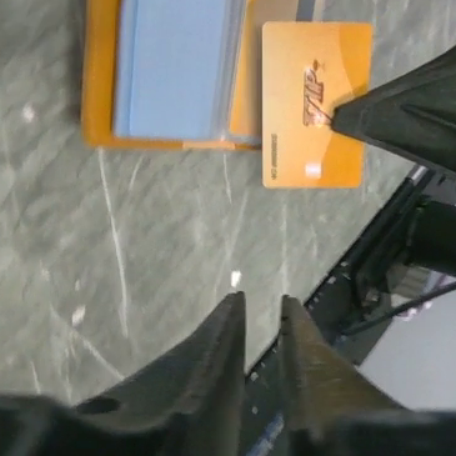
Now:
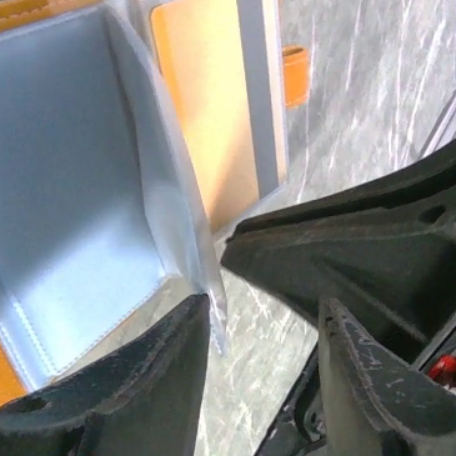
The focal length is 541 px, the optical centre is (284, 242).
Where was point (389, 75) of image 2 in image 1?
[439, 16]
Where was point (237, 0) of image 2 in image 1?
out of view
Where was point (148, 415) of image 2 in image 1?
on the gripper
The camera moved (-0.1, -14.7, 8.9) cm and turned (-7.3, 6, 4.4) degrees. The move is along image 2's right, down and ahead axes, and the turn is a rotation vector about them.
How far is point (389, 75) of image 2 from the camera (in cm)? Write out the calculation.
Match in image 1: (439, 16)
Lens distortion: small
Without the rotation = (439, 16) rotated by (7.3, -6, -4.4) degrees = (366, -73)
Disparity in y = -73 - 75 = -148 px
Pixels from centre = -73 - 242 = -315 px
Depth = (focal length * move down - pixels from centre * move ahead) / disparity = (541 * (-14.7) - (-315) * 8.9) / (-148) = (-7952.7 - (-2803.5)) / (-148) = -5149.2 / (-148) = 34.8 cm
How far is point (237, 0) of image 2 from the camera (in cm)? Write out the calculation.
Match in image 1: out of view, so can't triangulate
Depth by eye: about 18.5 cm
